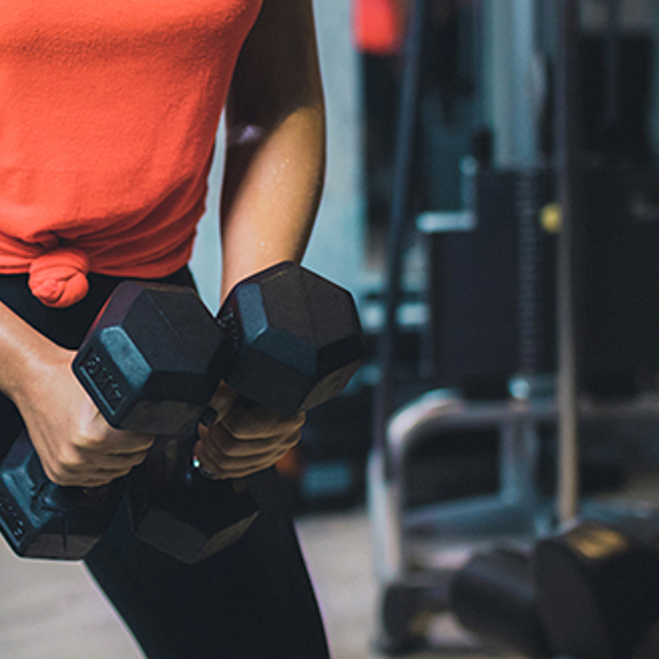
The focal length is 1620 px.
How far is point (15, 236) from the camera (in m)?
1.20
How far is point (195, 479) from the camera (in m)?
1.22
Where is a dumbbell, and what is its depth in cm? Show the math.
Position in the image: (266, 370)
Opposite edges: (161, 547), (326, 282)
Size in pixels = √((326 − 161)² + (547 − 282)²) = 312 px
Real size ≈ 21.8 cm
Distance = focal length × real size ÷ size in pixels = 1620 × 21.8 ÷ 312 = 113.2 cm
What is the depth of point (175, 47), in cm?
121.1
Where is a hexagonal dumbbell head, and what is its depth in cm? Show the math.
Position in the image: (153, 358)
Opposite edges: (133, 430), (171, 286)
Size in pixels = √((171 − 133)² + (430 − 286)²) = 149 px
Real size ≈ 9.8 cm
Distance = focal length × real size ÷ size in pixels = 1620 × 9.8 ÷ 149 = 106.6 cm
